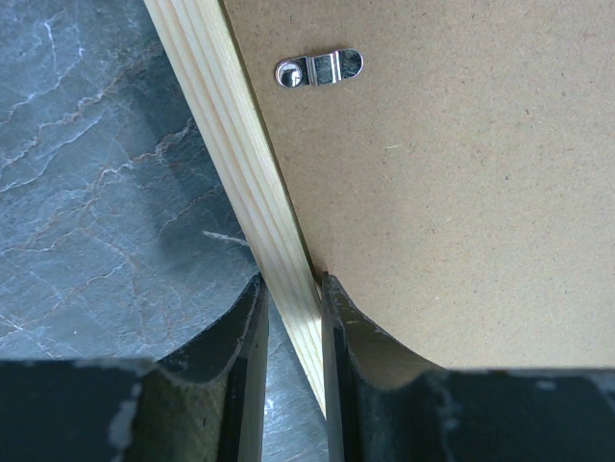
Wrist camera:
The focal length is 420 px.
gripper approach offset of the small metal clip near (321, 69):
1.2 in
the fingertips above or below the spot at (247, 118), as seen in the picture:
below
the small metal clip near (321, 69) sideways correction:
0.3 in to the right
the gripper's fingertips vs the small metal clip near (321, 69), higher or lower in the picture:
lower
